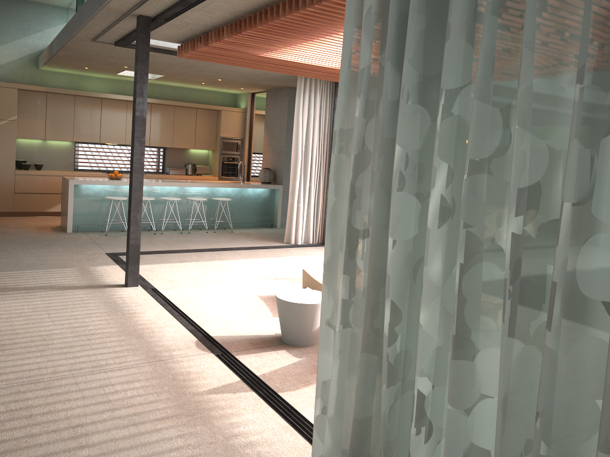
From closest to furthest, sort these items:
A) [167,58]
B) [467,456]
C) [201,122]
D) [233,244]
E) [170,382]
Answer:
[467,456]
[170,382]
[167,58]
[233,244]
[201,122]

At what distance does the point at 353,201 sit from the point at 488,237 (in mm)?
635

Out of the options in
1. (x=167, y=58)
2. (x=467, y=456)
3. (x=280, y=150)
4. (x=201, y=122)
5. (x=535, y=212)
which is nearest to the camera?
(x=535, y=212)

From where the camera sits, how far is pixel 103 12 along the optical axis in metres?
5.44

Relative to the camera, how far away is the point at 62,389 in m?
3.45

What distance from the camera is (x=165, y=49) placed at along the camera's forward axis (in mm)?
7371

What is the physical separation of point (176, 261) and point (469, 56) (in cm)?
628

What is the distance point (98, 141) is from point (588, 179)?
36.5ft

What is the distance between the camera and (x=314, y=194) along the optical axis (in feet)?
30.6

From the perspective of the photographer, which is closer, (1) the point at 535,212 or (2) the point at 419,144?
(1) the point at 535,212

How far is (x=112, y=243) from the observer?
8291 millimetres

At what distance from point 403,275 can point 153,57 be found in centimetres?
744

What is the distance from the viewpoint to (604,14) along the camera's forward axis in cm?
125

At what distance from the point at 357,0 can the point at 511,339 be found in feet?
4.70

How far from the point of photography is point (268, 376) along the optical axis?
12.8 ft

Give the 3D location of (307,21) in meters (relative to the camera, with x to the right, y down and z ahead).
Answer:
(0.02, -1.87, 4.64)

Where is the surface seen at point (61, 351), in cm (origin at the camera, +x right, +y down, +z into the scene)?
(-181, 91, 403)

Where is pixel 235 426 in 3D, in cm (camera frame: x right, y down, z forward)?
(-40, 113, 314)

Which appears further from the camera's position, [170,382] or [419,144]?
[170,382]

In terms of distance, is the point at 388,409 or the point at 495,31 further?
the point at 388,409

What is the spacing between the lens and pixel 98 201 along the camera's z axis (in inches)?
365

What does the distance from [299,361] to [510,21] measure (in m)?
3.20

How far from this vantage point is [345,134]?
7.13 ft
